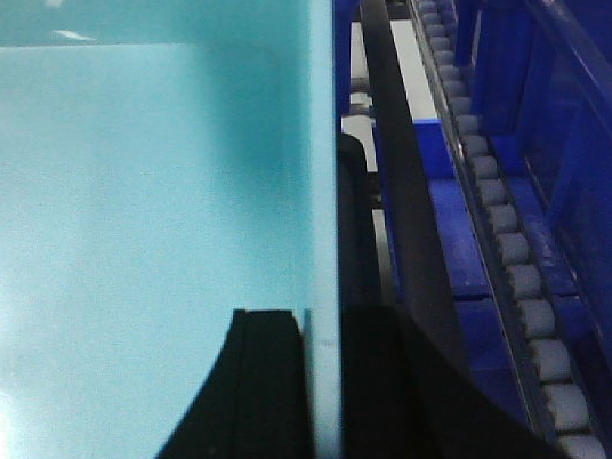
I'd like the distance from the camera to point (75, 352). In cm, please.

19.5 centimetres

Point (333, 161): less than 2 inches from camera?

no

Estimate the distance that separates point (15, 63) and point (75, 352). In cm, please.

11.8 centimetres

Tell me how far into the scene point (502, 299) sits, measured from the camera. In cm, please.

47.9 centimetres

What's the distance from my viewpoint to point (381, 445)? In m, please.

0.071 metres

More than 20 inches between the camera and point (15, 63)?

no

